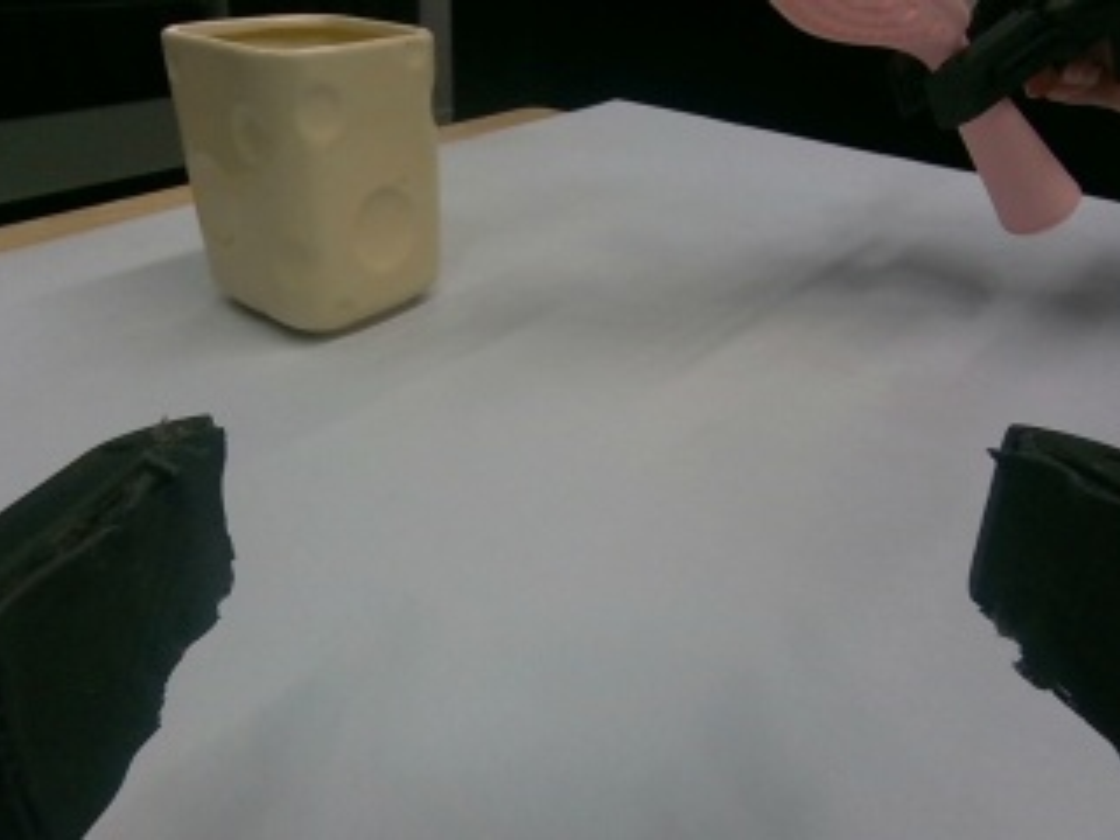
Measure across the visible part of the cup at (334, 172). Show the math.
Physical size: about 9.7 cm
Edge pixels: (190, 180), (435, 168)
Size in the image = sqrt((435 - 190)^2 + (180 - 168)^2) = 245 px
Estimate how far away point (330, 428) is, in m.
0.26
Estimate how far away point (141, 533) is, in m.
0.07
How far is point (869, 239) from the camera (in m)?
0.44
